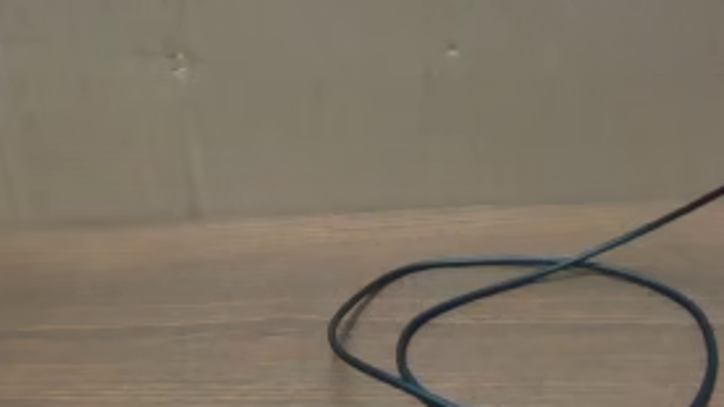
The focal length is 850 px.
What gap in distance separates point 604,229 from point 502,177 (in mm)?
83

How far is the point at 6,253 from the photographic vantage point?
2.002 ft

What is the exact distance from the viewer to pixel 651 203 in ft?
1.998

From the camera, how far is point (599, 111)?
23.60 inches

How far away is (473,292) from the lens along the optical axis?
1.670ft

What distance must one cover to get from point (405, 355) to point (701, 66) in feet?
0.964

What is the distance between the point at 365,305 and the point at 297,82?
0.181 metres

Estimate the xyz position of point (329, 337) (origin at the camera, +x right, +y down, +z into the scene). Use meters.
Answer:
(-0.019, 0.075, 0.473)

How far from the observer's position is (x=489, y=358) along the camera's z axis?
0.445 meters

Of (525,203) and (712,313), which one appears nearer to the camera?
(712,313)

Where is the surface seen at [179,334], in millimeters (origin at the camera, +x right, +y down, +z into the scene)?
(-107, 77, 486)

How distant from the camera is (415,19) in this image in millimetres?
584

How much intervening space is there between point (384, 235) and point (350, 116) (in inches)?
3.47

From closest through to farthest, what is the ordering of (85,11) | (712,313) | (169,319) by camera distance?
(712,313), (169,319), (85,11)

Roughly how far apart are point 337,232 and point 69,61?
0.753ft

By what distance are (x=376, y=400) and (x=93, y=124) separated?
330 millimetres

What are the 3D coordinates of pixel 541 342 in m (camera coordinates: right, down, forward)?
(0.094, 0.074, 0.455)

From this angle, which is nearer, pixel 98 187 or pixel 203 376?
pixel 203 376

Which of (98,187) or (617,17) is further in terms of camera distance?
(98,187)

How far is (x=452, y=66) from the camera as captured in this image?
594 mm

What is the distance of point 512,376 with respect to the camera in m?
0.429

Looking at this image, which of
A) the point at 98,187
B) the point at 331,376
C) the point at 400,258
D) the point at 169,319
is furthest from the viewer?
the point at 98,187

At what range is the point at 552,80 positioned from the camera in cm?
59.3
